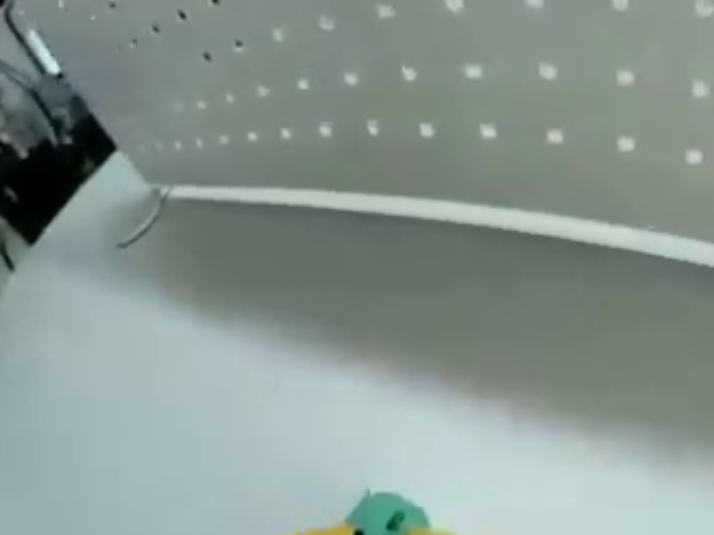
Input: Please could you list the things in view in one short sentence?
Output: There is a perforated grey panel, a white strip, a pale surface, a thin wire-like piece, a dark cluttered area and a teal and yellow object.
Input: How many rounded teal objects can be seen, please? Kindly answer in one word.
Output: One
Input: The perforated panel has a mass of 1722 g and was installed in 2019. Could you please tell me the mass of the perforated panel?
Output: The perforated panel has a mass of 1722 g.
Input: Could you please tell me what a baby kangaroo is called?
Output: A baby kangaroo is called a joey.
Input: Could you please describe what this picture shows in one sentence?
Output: A close, tilted view of a pale, smooth surface meeting a grey panel with rows of small holes, with part of a teal and yellow object at the bottom edge.
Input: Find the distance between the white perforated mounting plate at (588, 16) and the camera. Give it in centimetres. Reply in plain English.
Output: Seen from the camera, the white perforated mounting plate at (588, 16) lies at a depth of 11 cm.
